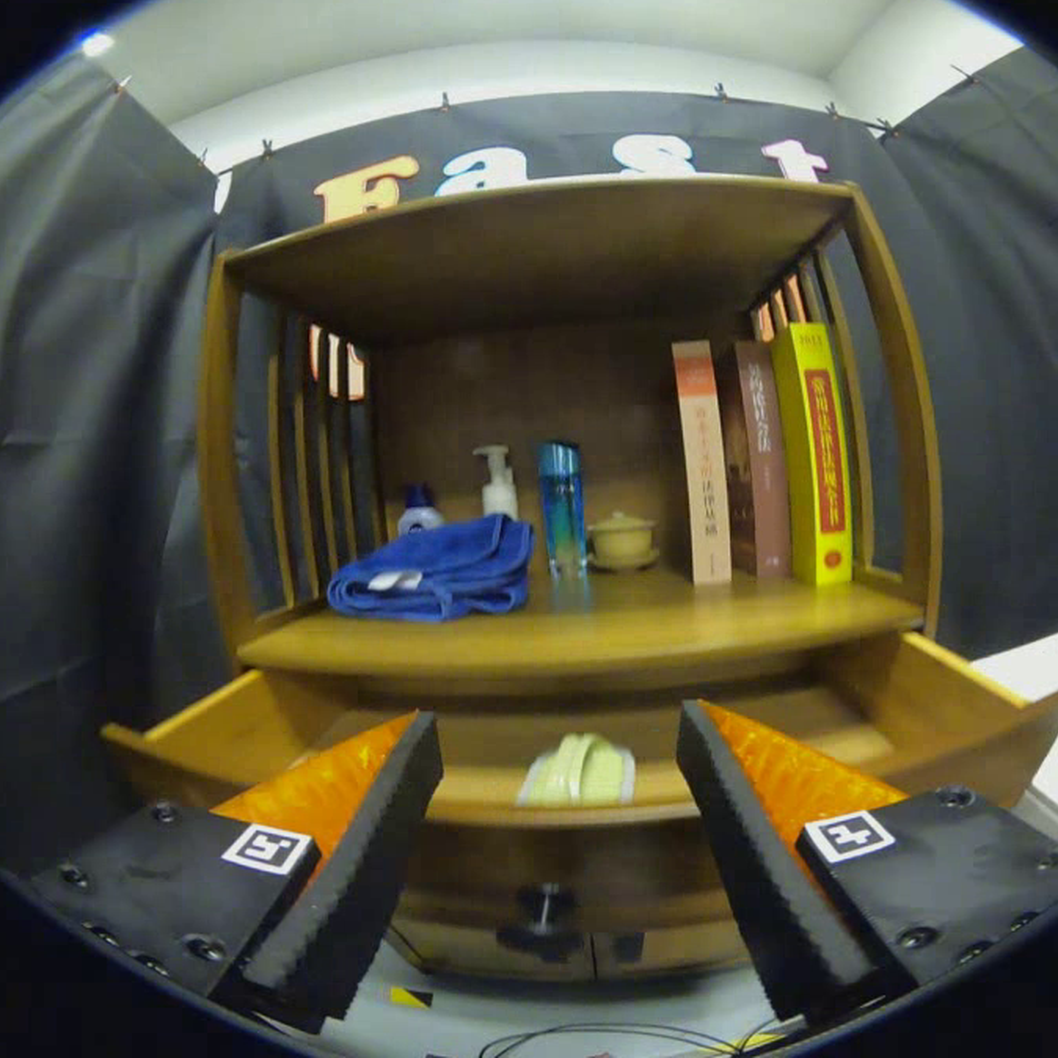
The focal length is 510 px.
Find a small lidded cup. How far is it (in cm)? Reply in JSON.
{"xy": [620, 540], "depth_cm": 62.4}
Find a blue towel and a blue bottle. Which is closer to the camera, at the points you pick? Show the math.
Blue towel: at (437, 569), depth ≈ 48.2 cm
Blue bottle: at (561, 506), depth ≈ 65.7 cm
Comparison: 48.2 < 65.7
Closer: blue towel
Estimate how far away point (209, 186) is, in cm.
100.5
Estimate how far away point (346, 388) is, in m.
0.634
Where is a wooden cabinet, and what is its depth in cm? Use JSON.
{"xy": [565, 242], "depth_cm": 43.5}
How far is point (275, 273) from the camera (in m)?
0.402
